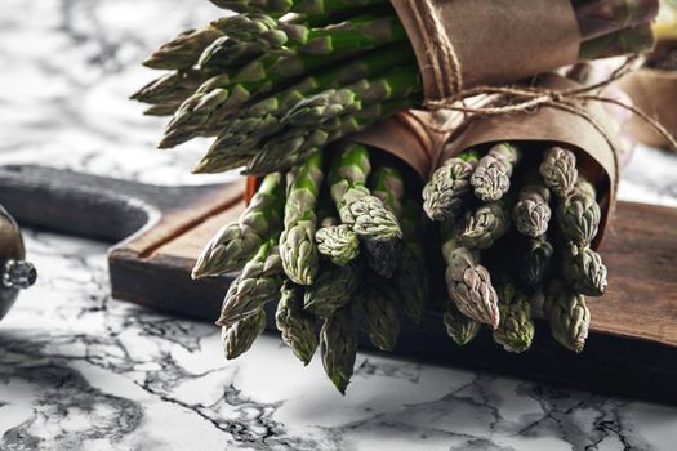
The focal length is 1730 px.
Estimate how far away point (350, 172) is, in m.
0.68
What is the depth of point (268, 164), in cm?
67.5
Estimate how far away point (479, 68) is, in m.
0.71
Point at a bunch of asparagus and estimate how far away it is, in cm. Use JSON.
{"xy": [325, 257], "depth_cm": 63.6}
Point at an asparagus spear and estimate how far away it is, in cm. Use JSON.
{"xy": [284, 67], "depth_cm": 68.5}
